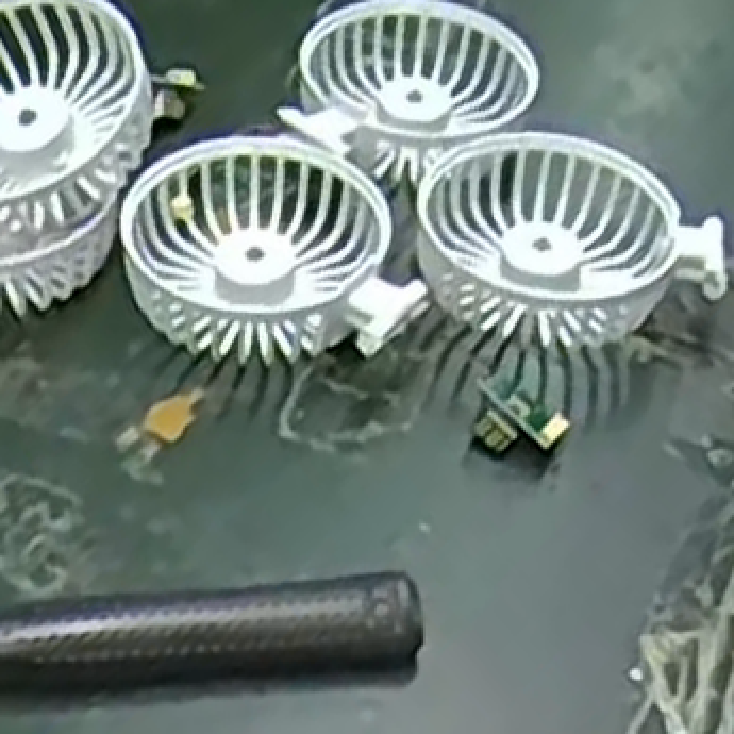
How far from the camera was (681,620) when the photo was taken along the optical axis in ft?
1.580

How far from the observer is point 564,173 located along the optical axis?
23.41 inches

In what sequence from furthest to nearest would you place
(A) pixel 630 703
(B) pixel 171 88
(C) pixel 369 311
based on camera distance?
(B) pixel 171 88, (C) pixel 369 311, (A) pixel 630 703

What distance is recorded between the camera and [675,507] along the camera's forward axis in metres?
0.515

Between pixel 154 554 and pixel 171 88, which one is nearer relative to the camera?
pixel 154 554

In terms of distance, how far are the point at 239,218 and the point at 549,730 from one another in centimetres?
22.4

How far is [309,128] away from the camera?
23.04 inches

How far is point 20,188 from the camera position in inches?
21.46

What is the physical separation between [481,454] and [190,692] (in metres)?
0.127

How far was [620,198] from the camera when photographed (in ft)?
1.917

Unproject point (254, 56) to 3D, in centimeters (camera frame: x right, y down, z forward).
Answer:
(-4.7, -13.0, 66.7)

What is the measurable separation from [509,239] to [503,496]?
4.22 inches

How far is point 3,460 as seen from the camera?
1.644 feet

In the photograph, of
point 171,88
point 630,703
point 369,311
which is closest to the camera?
point 630,703

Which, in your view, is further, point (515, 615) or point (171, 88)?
point (171, 88)

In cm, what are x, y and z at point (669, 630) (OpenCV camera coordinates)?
(8.8, 7.6, 47.9)

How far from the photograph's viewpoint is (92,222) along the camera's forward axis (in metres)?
0.544

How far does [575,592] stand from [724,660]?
4.6 centimetres

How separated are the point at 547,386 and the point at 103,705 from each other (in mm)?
188

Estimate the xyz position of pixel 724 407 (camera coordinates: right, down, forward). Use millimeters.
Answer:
(119, 13, 544)

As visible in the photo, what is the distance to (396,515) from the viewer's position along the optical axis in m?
0.498

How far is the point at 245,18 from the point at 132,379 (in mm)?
222

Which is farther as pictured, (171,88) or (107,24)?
(171,88)
